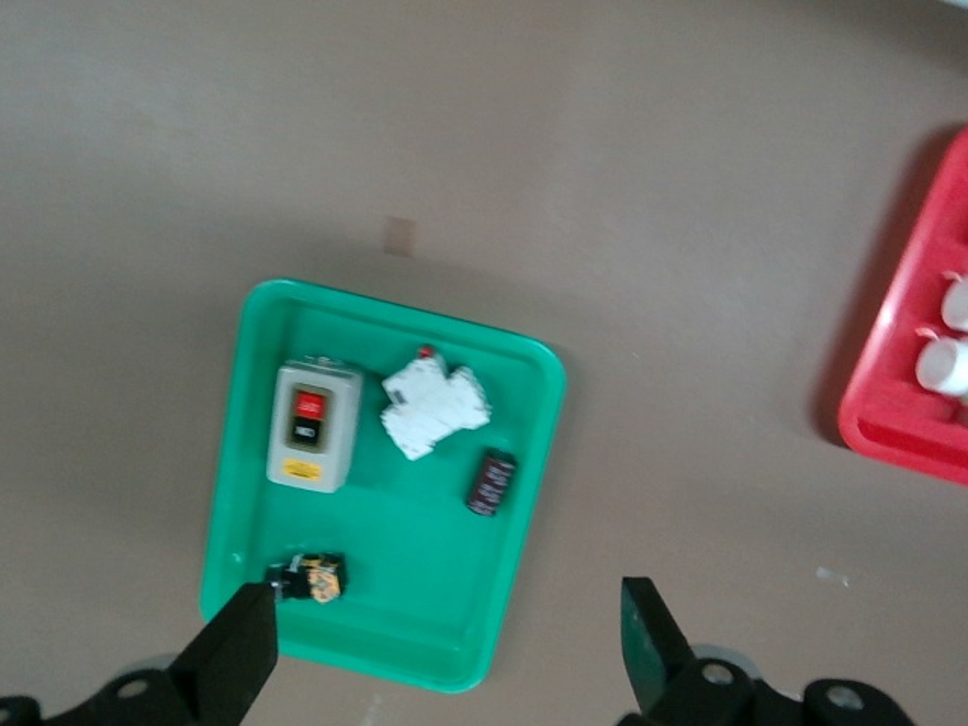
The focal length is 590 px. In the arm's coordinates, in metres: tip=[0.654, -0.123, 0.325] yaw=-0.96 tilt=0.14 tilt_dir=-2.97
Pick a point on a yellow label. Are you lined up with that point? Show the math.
Yellow label: pixel (294, 468)
Spot straight below the gripper: (500, 356)
Gap right in the image ≈ -0.163 m
Gap up in the image ≈ -0.078 m
Image right, in the arm's axes = (cos(yaw), sin(yaw)) = (cos(-0.96), sin(-0.96)) = (0.574, -0.819)
Image up, in the arm's axes = (-sin(yaw), cos(yaw)) = (0.819, 0.574)
Move = gap right × image right + gap up × image up = -0.163 × (0.574, -0.819) + (-0.078) × (0.819, 0.574) = (-0.157, 0.089) m
Goal = tip + move = (0.654, -0.123) + (-0.157, 0.089) = (0.497, -0.034) m
Length of the move = √((-0.157)² + 0.089²) = 0.180 m
Lined up (within 0.02 m)? 0.180 ≥ 0.02, so no
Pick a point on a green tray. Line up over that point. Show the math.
Green tray: pixel (431, 566)
Spot straight below the gripper: (500, 356)
Gap right in the image ≈ -0.066 m
Gap up in the image ≈ -0.193 m
Image right, in the arm's axes = (cos(yaw), sin(yaw)) = (cos(-0.96), sin(-0.96)) = (0.574, -0.819)
Image up, in the arm's axes = (-sin(yaw), cos(yaw)) = (0.819, 0.574)
Move = gap right × image right + gap up × image up = -0.066 × (0.574, -0.819) + (-0.193) × (0.819, 0.574) = (-0.196, -0.057) m
Goal = tip + move = (0.654, -0.123) + (-0.196, -0.057) = (0.458, -0.180) m
Length of the move = √((-0.196)² + (-0.057)²) = 0.204 m
Already lined up (within 0.02 m)? 0.204 ≥ 0.02, so no
